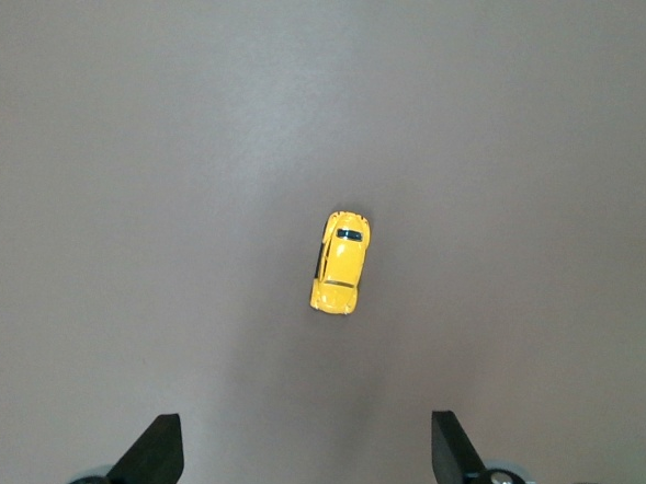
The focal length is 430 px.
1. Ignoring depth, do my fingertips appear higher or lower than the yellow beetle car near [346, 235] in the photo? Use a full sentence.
In the photo, the fingertips appear lower than the yellow beetle car near [346, 235].
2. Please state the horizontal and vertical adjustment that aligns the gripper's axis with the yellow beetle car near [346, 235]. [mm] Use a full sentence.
To line the gripper up with the yellow beetle car near [346, 235] in its own frame, it should move 22 millimetres right and 58 millimetres up.
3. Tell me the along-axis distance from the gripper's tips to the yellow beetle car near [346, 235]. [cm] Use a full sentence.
The along-axis distance from the fingertips to the yellow beetle car near [346, 235] works out to 26.6 centimetres.
